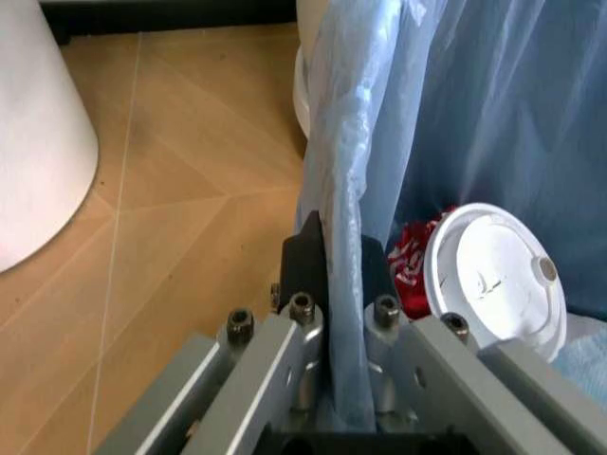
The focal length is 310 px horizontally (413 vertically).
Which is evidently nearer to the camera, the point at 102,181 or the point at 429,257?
the point at 429,257

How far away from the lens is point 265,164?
24.54 inches

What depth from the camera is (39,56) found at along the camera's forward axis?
1.417 feet

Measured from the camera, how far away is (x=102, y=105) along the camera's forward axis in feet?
2.176

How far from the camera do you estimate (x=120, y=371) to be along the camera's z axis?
0.435m

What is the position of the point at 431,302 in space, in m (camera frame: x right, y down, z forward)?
(0.077, 0.033, 0.181)

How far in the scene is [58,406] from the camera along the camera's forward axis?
409 mm

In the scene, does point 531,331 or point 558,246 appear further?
point 558,246

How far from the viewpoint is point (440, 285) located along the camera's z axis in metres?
0.181

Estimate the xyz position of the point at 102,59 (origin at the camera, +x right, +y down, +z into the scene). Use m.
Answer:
(-0.476, -0.303, 0.729)

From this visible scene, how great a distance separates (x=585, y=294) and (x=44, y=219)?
664mm

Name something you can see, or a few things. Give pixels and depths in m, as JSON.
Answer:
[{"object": "liner", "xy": [473, 114], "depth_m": 0.191}, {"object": "red wrapper", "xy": [413, 268], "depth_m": 0.203}, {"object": "white disc", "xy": [493, 279], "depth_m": 0.176}]

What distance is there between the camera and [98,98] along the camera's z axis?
26.53 inches

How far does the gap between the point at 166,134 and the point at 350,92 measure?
2.044 feet

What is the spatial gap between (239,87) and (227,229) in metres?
0.300

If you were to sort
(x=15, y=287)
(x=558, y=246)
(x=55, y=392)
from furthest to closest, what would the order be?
(x=15, y=287) > (x=55, y=392) > (x=558, y=246)

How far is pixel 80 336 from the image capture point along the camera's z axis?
45.1cm

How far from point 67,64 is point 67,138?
327 millimetres
